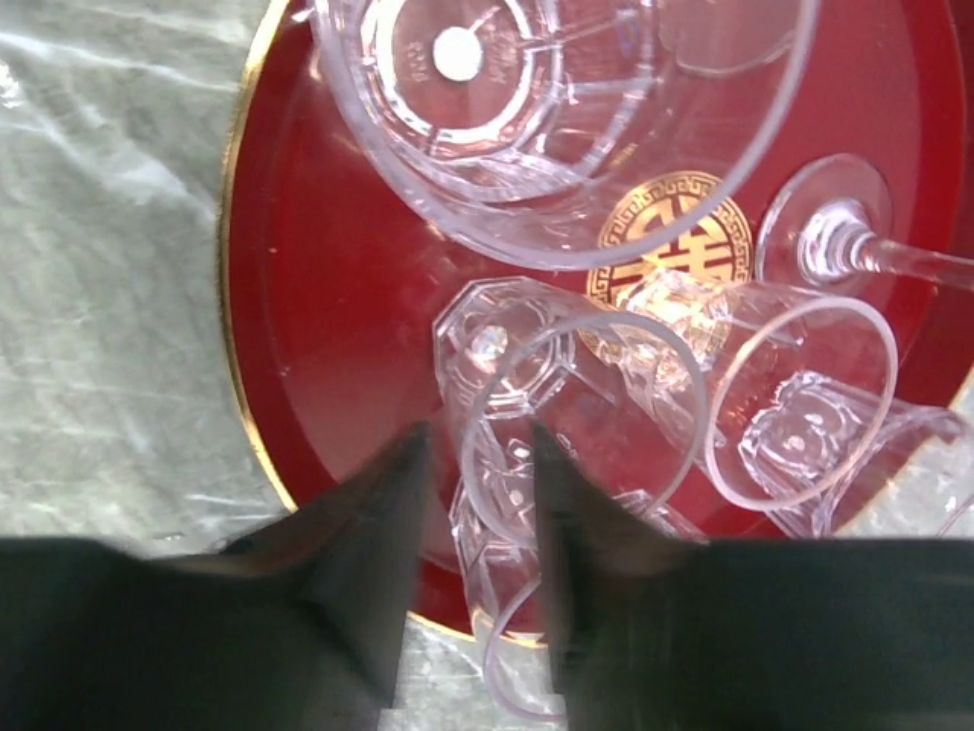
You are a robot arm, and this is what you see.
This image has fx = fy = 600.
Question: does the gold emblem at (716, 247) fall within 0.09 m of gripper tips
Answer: no

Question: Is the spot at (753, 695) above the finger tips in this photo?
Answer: no

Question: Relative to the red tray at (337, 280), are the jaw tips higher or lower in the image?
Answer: lower

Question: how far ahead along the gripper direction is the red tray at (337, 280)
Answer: approx. 0.052 m

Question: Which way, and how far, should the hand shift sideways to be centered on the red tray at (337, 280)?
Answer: left by 0.044 m

